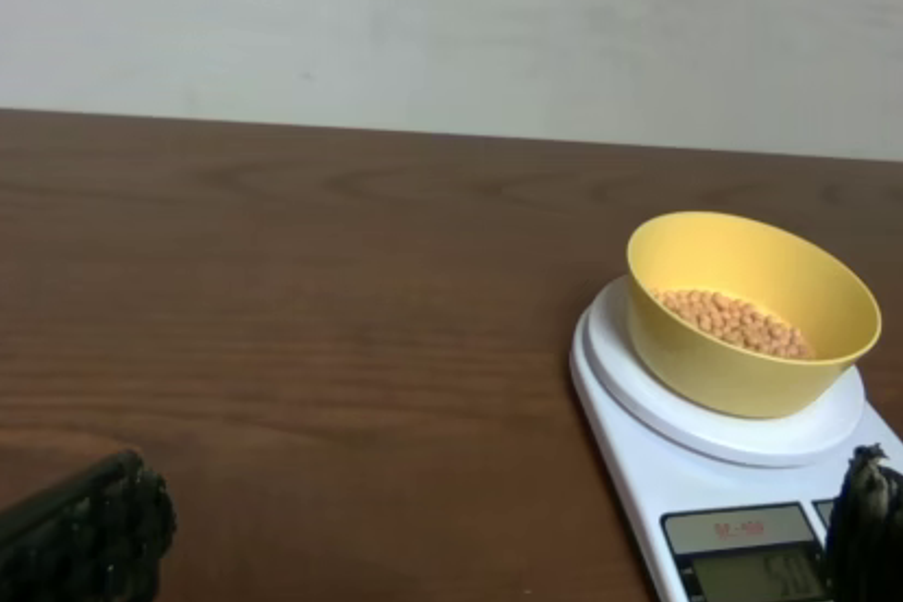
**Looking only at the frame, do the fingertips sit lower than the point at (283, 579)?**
No.

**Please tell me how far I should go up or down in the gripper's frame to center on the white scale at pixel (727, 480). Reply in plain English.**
Move 148 mm down.

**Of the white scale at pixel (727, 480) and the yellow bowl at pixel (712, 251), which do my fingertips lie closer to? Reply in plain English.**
Closest is the white scale.

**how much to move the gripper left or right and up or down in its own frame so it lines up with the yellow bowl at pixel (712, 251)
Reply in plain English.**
Shift 111 mm right and 96 mm down.

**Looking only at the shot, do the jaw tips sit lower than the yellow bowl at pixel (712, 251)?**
Yes.

